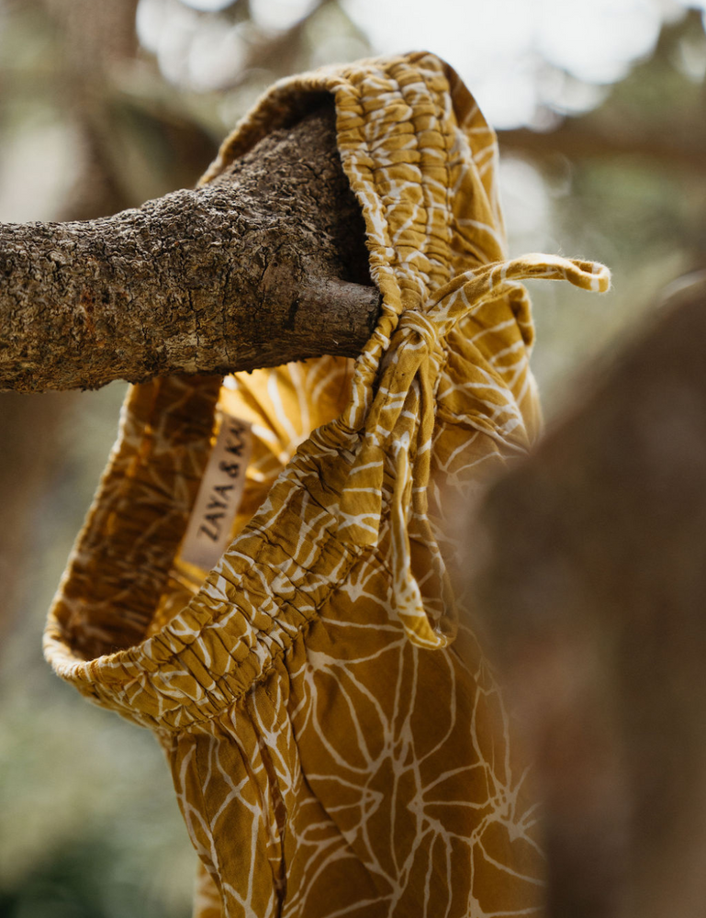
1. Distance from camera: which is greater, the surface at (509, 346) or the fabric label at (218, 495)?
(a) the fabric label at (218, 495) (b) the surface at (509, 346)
a
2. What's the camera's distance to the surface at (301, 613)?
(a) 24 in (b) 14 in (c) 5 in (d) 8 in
d
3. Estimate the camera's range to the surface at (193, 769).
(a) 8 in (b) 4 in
a
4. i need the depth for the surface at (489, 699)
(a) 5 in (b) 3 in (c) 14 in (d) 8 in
d
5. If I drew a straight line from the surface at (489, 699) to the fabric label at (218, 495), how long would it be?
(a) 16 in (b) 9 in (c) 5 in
c
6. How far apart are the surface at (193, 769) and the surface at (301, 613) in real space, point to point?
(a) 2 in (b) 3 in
a
